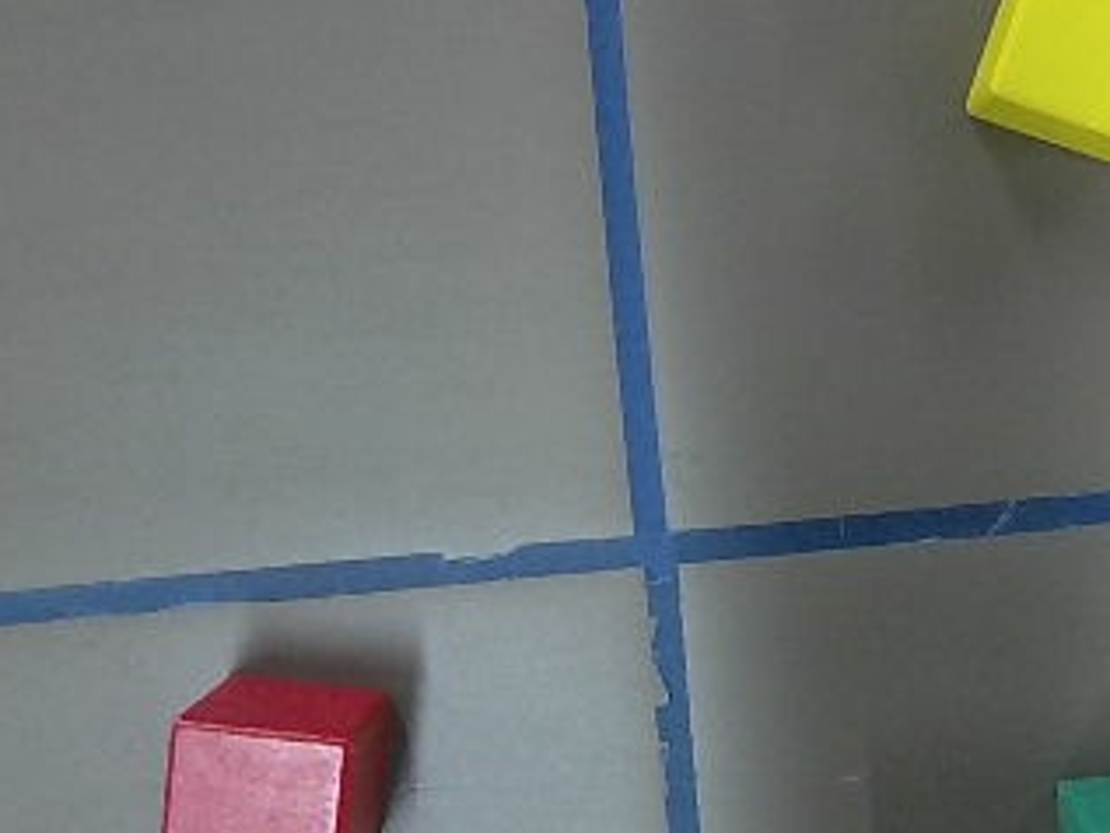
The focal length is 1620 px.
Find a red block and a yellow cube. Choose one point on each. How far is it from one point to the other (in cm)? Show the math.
Red block: pixel (281, 761), depth ≈ 42.8 cm
Yellow cube: pixel (1101, 22), depth ≈ 42.4 cm
Difference across the image ≈ 29.0 cm
Depth difference = 42.8 - 42.4 = 0.4 cm
Distance = √(difference across the image² + depth difference²) = √(29.0² + 0.4²) = 29.0 cm
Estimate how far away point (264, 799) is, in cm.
42.8
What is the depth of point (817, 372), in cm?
47.7
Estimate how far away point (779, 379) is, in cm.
47.7
